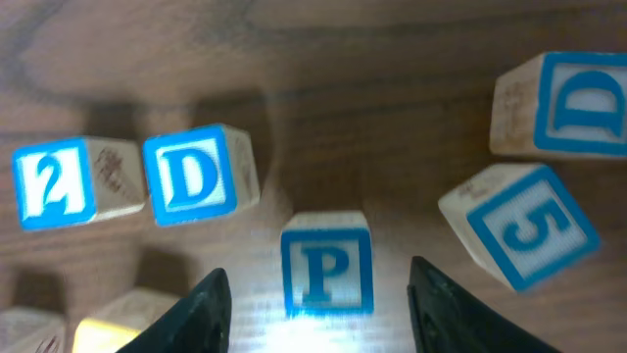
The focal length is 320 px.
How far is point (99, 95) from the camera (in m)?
0.143
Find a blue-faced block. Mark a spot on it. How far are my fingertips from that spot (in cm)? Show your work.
Where the fingertips would meet: at (309, 292), depth ≈ 9.5 cm
Blue-faced block: at (325, 236), depth ≈ 10.3 cm
Forward = object depth − fingertip depth = 10.3 − 9.5 = 0.8 cm
Right of the fingertips ≈ 0.5 cm
Down from the fingertips ≈ -1.5 cm
Straight-line distance = √(forward² + right² + down²) = √(0.8² + 0.5² + (-1.5)²) = 1.8 cm
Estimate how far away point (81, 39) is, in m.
0.144
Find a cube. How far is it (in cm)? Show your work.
Location: (514, 216)
Opposite edges: (484, 169), (553, 274)
Size in the image = √((553 − 484)² + (274 − 169)²) = 126 px
True size ≈ 4.2 cm
Depth = focal length × true size ÷ size in the image = 320 × 4.2 ÷ 126 = 10.7 cm
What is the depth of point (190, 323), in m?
0.067
